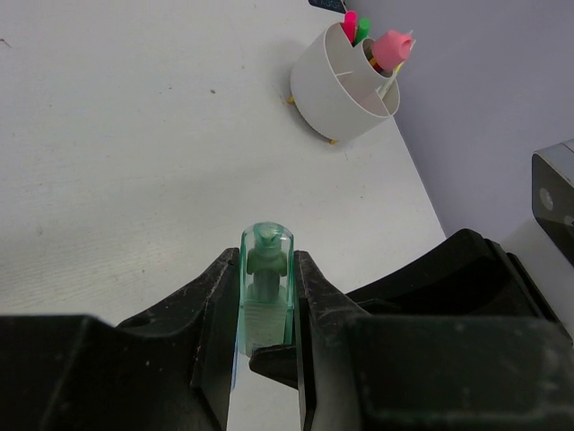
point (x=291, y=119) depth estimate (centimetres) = 50.8
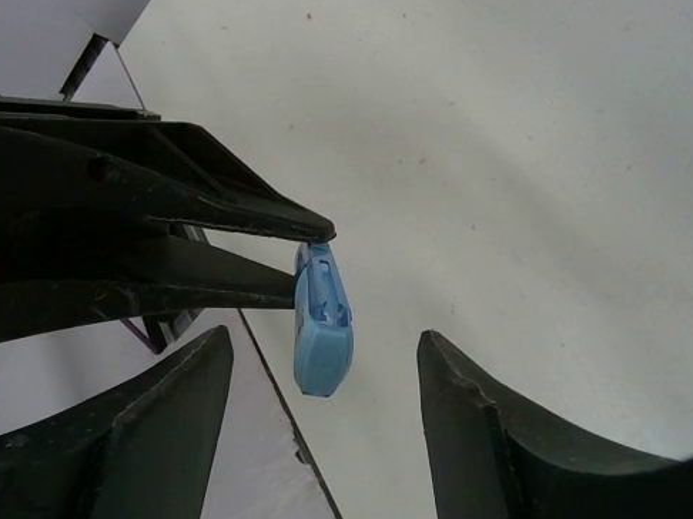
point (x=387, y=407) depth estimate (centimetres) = 38.8
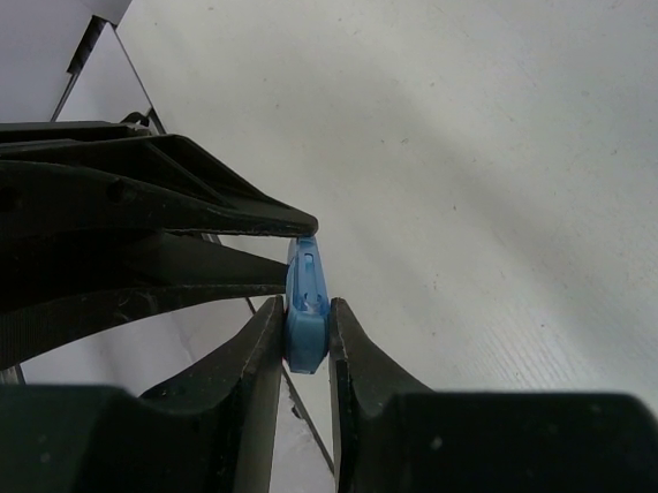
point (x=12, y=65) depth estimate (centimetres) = 63.2
